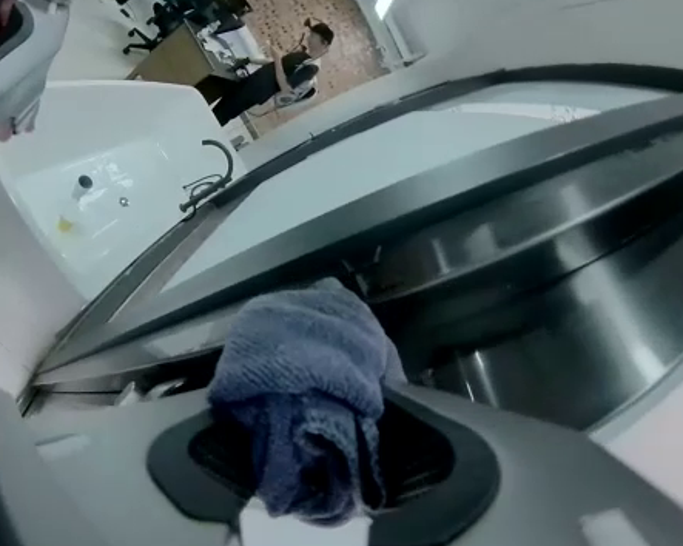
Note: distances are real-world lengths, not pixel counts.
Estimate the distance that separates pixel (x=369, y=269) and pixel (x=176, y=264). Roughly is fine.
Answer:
That's roughly 124 centimeters.
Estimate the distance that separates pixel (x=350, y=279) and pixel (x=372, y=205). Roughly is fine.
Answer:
That's roughly 6 centimeters.
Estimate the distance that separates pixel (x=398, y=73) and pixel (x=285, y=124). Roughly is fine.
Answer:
That's roughly 133 centimeters.
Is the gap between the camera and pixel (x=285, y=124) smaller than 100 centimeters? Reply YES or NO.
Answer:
NO.
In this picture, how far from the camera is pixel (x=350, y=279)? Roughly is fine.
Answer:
I'd say 14 centimeters.
